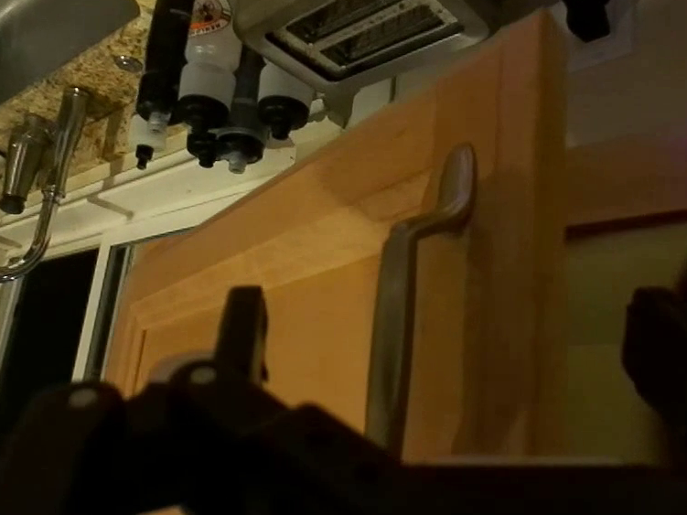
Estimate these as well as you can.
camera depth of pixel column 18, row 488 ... 0.087 m
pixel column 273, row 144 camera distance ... 1.020 m
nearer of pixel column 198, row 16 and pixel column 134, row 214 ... Pixel column 198, row 16
